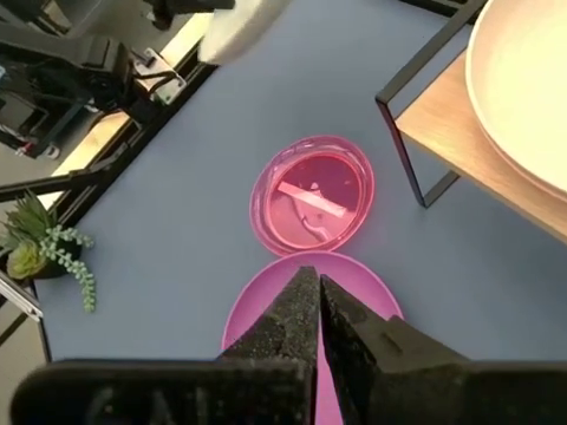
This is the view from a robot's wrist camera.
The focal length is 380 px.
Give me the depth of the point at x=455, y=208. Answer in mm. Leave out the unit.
375
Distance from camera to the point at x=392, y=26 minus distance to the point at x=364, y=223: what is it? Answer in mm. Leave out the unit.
90
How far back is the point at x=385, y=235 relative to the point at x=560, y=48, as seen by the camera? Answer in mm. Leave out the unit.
172
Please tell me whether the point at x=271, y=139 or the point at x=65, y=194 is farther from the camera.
point at x=65, y=194
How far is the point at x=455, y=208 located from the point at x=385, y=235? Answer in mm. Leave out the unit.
71
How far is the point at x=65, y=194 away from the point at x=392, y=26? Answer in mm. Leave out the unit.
605
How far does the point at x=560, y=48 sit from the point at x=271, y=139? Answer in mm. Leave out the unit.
351
